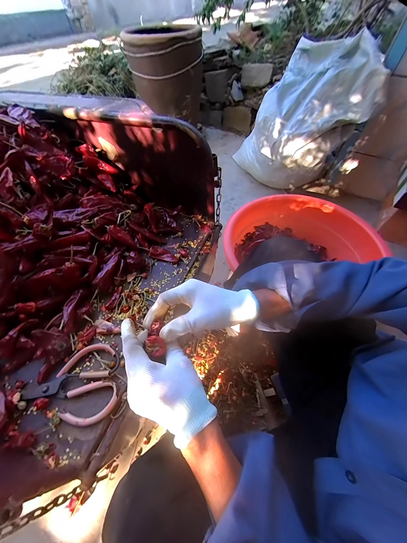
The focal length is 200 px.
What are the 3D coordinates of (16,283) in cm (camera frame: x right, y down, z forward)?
(-33.0, 2.0, 35.7)

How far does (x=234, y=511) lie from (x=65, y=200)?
57.6 centimetres

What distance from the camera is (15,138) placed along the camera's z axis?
1.383 ft

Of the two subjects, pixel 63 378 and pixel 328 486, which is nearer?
pixel 328 486

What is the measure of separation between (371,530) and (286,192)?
54.25 inches

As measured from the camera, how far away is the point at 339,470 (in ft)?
0.85

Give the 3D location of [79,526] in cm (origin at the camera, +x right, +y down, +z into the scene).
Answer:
(-31.2, 64.2, 51.0)

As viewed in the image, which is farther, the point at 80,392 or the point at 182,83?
the point at 182,83

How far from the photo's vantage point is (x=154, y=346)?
25.0 cm

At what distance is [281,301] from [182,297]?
0.14 metres

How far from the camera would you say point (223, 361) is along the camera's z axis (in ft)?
2.30

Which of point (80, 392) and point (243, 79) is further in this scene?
point (243, 79)

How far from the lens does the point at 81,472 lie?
0.27m

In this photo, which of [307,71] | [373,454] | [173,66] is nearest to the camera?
[373,454]

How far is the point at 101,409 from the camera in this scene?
30.8 cm

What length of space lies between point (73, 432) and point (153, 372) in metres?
0.20

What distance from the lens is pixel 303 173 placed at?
3.522ft

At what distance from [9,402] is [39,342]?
3.41 inches

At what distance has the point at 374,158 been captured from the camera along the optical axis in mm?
1062

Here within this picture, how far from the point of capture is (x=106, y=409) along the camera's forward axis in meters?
0.30

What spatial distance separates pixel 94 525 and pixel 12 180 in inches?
33.21

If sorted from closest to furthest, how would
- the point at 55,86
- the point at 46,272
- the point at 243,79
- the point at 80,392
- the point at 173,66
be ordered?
the point at 80,392, the point at 46,272, the point at 173,66, the point at 243,79, the point at 55,86

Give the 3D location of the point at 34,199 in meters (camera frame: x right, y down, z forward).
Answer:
(-0.349, -0.149, 0.418)
